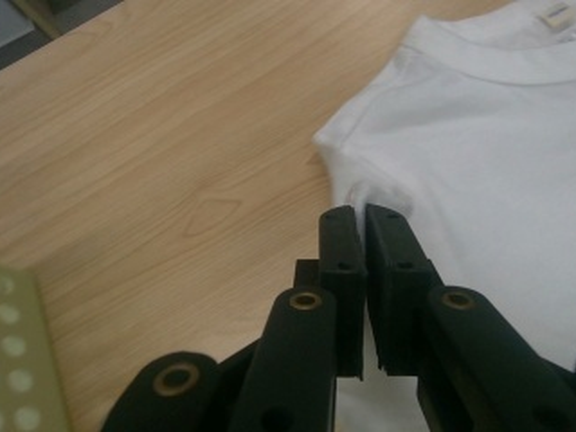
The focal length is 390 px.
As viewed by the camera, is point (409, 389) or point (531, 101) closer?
point (409, 389)

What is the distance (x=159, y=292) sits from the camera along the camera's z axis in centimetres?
18.4

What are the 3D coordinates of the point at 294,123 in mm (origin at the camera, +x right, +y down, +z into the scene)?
(4, -48, 202)

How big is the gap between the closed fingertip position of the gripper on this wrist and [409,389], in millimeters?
57

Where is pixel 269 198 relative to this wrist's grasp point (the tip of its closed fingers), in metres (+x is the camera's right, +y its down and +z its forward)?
(-0.027, -0.016, 0.076)

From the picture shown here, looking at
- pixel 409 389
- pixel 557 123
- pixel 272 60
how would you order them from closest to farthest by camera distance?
1. pixel 409 389
2. pixel 557 123
3. pixel 272 60

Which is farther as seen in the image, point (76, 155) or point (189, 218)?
point (76, 155)

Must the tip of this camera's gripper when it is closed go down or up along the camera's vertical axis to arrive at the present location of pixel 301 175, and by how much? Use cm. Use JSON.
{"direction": "up", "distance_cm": 2.7}

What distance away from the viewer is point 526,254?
144mm

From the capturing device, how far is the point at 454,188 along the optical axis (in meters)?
0.16

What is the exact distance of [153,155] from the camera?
216 mm

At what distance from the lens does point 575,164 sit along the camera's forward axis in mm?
156

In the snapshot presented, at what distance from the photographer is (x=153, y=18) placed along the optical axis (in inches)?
10.28

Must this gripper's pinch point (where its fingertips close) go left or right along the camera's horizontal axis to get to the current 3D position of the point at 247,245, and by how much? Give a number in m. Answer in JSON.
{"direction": "left", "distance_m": 0.037}

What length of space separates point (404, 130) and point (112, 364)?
168 millimetres

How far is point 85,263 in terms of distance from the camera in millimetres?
200

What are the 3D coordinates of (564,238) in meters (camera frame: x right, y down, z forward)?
(0.108, 0.009, 0.143)

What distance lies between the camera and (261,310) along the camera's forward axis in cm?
16.9

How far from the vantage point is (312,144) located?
19.4cm

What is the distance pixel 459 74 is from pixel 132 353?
0.650 ft

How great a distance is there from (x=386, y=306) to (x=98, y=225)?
174 millimetres

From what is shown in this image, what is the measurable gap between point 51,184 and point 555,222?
25.1 centimetres

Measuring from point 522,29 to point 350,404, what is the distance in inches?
7.59

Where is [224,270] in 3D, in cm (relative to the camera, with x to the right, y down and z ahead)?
(-2.9, 2.5, 18.0)

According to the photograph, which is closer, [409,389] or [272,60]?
[409,389]

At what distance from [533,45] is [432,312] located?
0.587 ft

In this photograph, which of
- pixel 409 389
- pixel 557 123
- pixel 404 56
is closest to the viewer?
pixel 409 389
